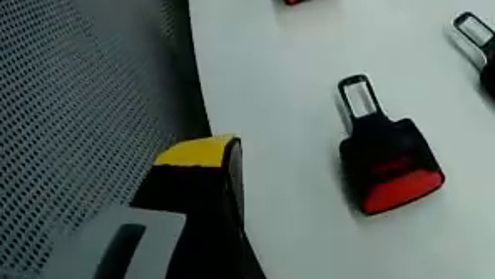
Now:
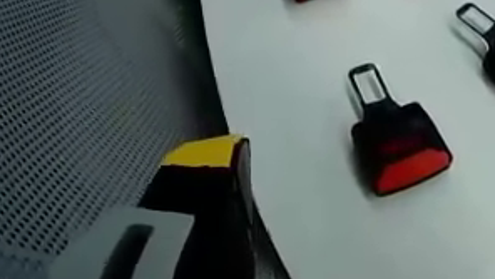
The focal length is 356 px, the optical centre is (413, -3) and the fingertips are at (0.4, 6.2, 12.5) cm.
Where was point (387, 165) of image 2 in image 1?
[376, 184]
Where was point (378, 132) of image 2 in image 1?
[368, 150]
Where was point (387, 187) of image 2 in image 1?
[375, 207]
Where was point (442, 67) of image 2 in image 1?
[437, 80]
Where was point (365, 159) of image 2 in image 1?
[353, 178]
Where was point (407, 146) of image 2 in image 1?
[397, 165]
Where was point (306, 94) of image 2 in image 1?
[294, 105]
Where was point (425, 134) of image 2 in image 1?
[417, 153]
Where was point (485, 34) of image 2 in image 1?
[484, 46]
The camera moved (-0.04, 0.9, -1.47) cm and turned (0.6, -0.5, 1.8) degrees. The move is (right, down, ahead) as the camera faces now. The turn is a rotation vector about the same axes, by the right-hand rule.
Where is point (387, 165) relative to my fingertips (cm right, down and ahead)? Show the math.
Match in image 1: (376, 184)
Lens distortion: too large to triangulate
Estimated depth ≈ 19.4 cm
Right of the camera ≈ -1.5 cm
Down from the camera ≈ 10.0 cm
Offset = (right, down, depth) - fingertips = (-1.5, 10.0, 19.4) - (0.4, 6.2, 12.5) = (-1.9, 3.8, 6.9) cm
If I closed now, would that point be between the fingertips? no
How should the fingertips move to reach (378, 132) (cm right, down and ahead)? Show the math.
Match in image 1: (368, 150)
Lens distortion: too large to triangulate
Estimated depth ≈ 20.7 cm
Right of the camera ≈ -2.1 cm
Down from the camera ≈ 8.3 cm
Offset = (right, down, depth) - fingertips = (-2.1, 8.3, 20.7) - (0.4, 6.2, 12.5) = (-2.5, 2.1, 8.2) cm
If I closed now, would that point be between the fingertips? no
